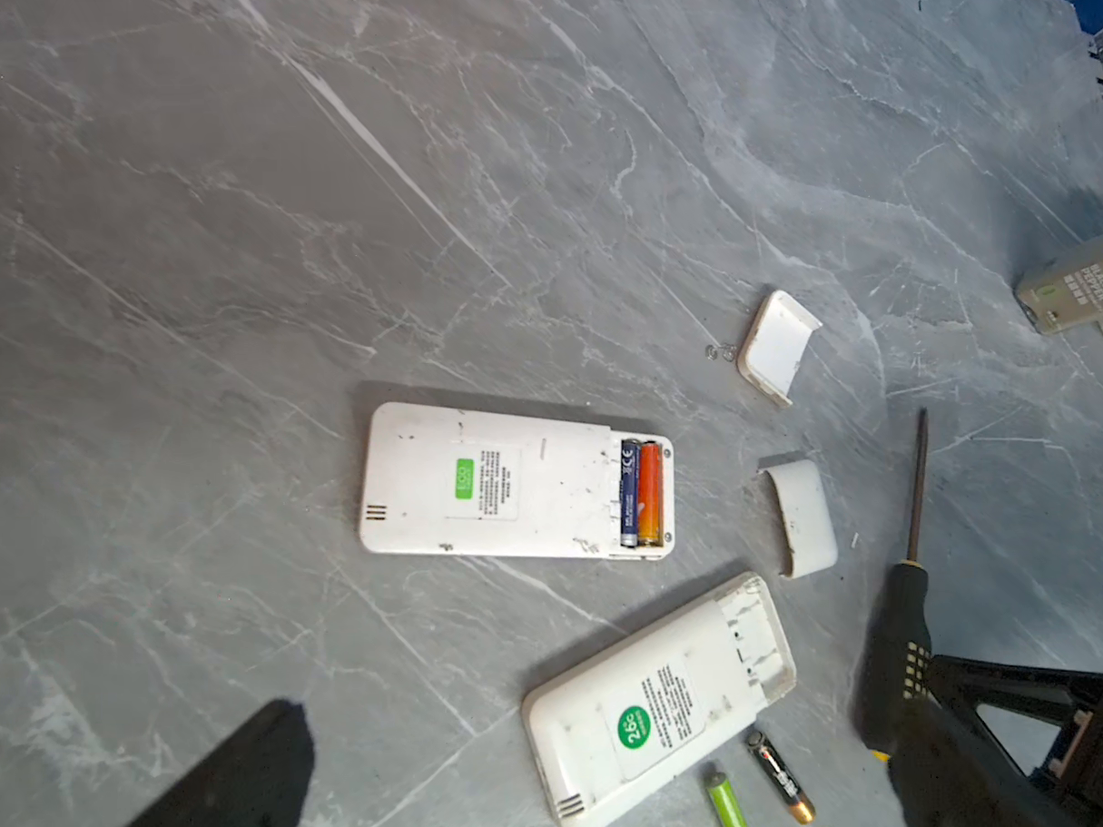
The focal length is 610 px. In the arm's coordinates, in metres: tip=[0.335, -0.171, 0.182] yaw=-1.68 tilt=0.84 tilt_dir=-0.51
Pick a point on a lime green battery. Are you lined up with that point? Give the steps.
Lime green battery: pixel (719, 788)
Where the gripper would land if lowered vertically: (424, 645)
Error right in the picture ≈ 0.131 m
Error up in the picture ≈ -0.059 m
Picture right, in the arm's axes = (cos(yaw), sin(yaw)) = (cos(-1.68), sin(-1.68)) = (-0.109, -0.994)
Picture up, in the arm's axes = (-sin(yaw), cos(yaw)) = (0.994, -0.109)
Move = error right * picture right + error up * picture up = 0.131 * (-0.109, -0.994) + (-0.059) * (0.994, -0.109) = (-0.073, -0.124) m
Goal = tip + move = (0.335, -0.171) + (-0.073, -0.124) = (0.262, -0.295) m
Distance to move = sqrt((-0.073)^2 + (-0.124)^2) = 0.144 m
Lined up (within 0.02 m)? 0.144 >= 0.02, so no
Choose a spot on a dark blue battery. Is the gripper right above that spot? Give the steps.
Dark blue battery: pixel (628, 444)
Where the gripper would land if lowered vertically: (424, 645)
Error right in the picture ≈ 0.083 m
Error up in the picture ≈ 0.080 m
Picture right, in the arm's axes = (cos(yaw), sin(yaw)) = (cos(-1.68), sin(-1.68)) = (-0.109, -0.994)
Picture up, in the arm's axes = (-sin(yaw), cos(yaw)) = (0.994, -0.109)
Move = error right * picture right + error up * picture up = 0.083 * (-0.109, -0.994) + 0.080 * (0.994, -0.109) = (0.070, -0.091) m
Goal = tip + move = (0.335, -0.171) + (0.070, -0.091) = (0.405, -0.262) m
Distance to move = sqrt(0.070^2 + (-0.091)^2) = 0.115 m
Lined up (within 0.02 m)? 0.115 >= 0.02, so no
